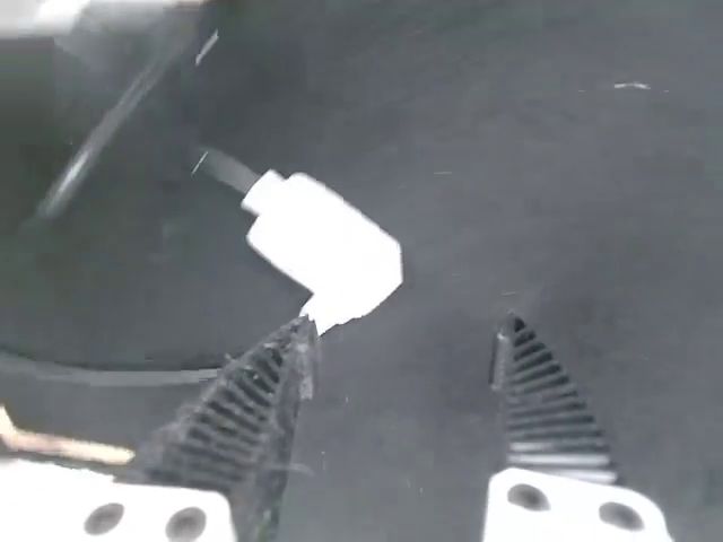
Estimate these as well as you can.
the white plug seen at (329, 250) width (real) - 3.6 centimeters
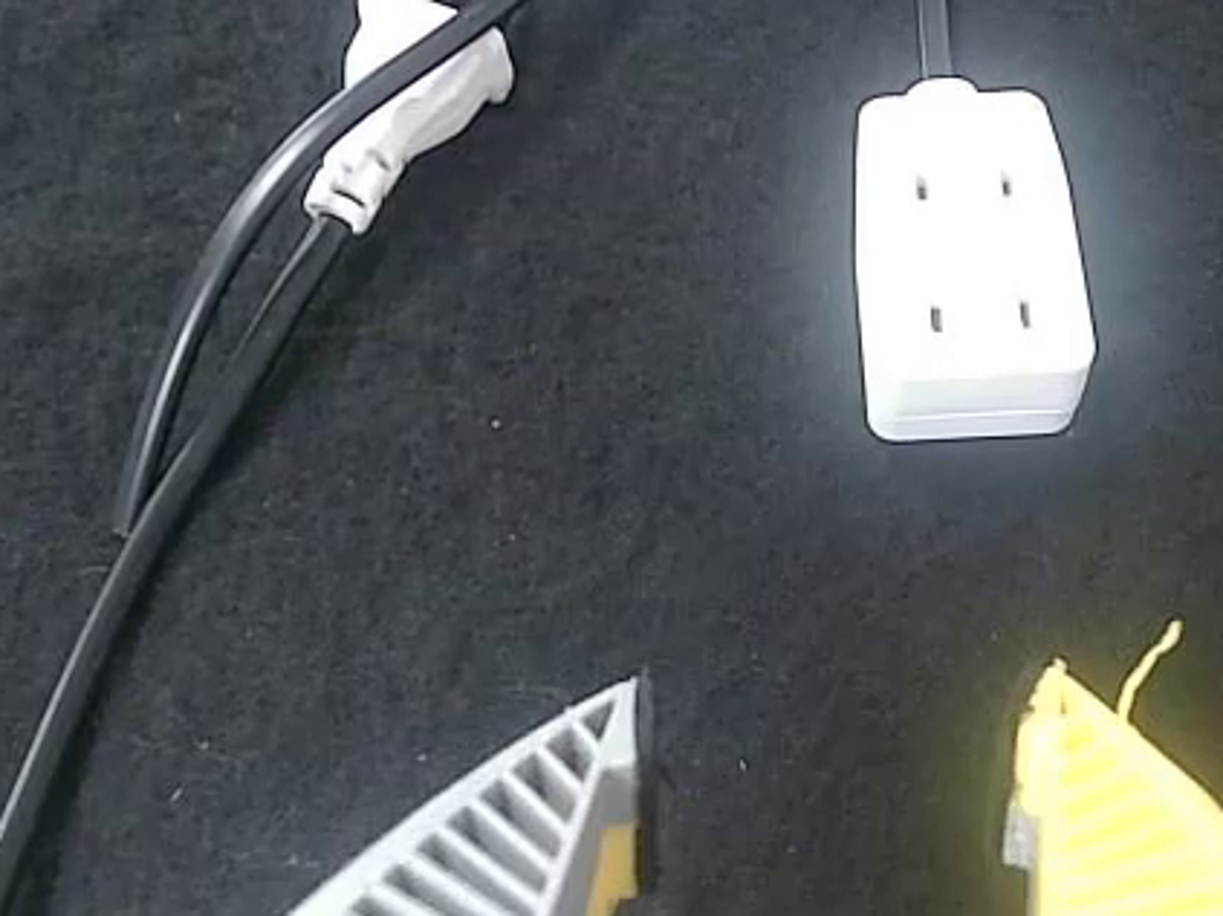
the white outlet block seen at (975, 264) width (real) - 3.1 centimeters
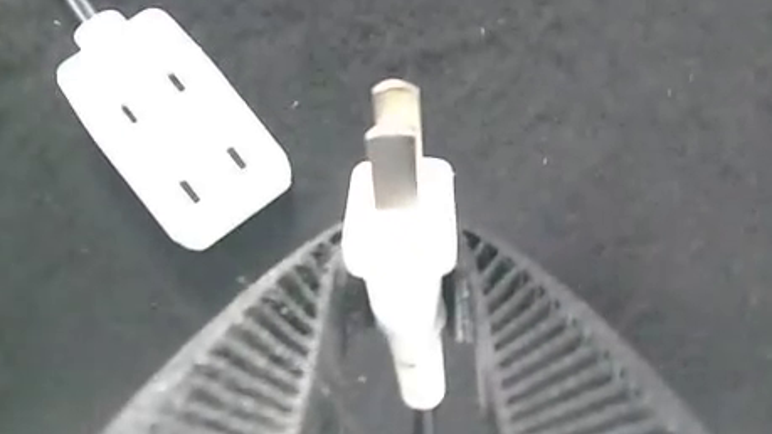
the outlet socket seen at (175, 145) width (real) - 3.1 centimeters
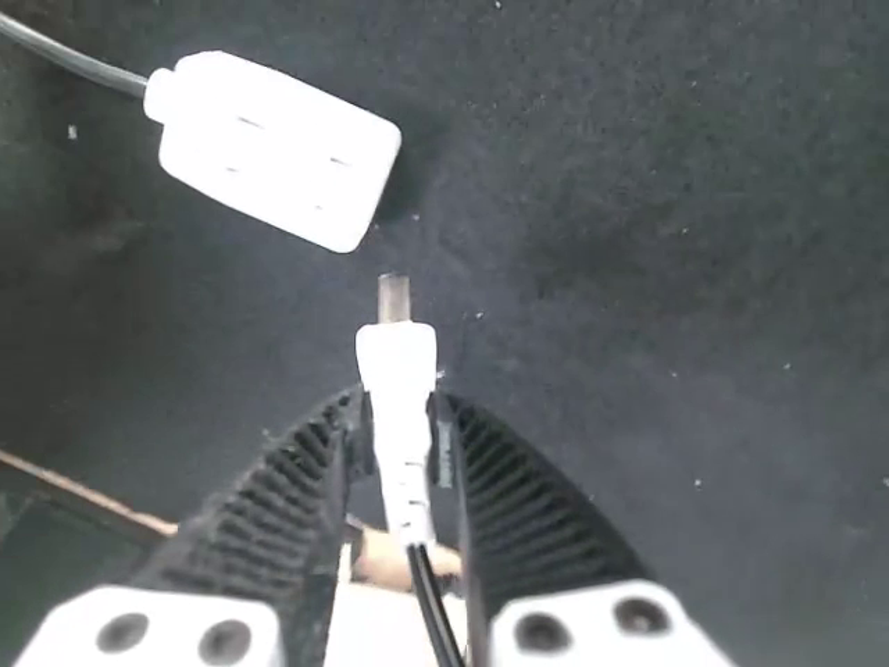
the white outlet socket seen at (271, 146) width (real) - 3.2 centimeters
